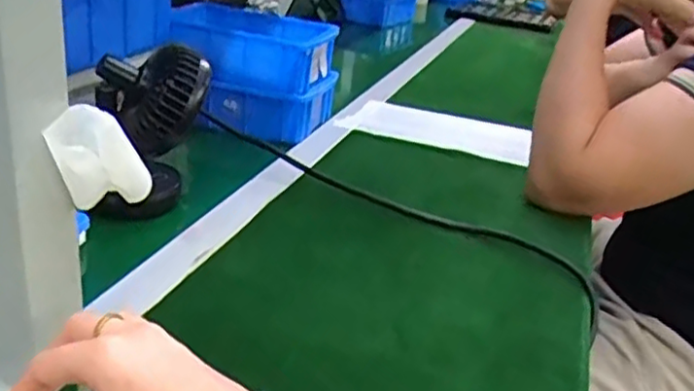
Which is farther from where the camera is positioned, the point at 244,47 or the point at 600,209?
the point at 600,209

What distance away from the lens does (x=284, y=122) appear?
0.798 m

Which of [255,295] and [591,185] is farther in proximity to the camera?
[591,185]

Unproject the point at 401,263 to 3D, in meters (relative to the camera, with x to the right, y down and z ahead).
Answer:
(0.046, 0.057, 0.560)

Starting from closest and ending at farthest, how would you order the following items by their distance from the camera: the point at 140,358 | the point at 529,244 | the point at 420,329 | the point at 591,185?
the point at 140,358, the point at 420,329, the point at 529,244, the point at 591,185

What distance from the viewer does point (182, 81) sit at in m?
0.571

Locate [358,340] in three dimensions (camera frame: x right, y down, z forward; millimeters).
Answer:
(8, 101, 466)

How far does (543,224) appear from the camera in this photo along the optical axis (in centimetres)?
65.4

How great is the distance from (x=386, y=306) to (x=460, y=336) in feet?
0.192

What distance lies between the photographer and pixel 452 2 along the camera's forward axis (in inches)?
81.46

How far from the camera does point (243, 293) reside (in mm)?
509

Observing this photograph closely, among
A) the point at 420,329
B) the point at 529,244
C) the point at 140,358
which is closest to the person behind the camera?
the point at 140,358

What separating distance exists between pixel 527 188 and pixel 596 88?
4.97 inches

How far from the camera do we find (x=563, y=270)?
1.917ft

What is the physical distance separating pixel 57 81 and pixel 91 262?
11.02 inches

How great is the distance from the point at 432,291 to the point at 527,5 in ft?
5.950

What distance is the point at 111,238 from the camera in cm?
59.2

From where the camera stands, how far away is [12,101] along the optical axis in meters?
0.314

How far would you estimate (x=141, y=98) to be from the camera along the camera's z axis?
57.7cm

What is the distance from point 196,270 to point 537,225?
32.9 cm

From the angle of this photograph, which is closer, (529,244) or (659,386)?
(529,244)

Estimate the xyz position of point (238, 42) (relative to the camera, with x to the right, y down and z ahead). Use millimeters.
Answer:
(-126, -178, 781)

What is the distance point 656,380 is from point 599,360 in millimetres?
67
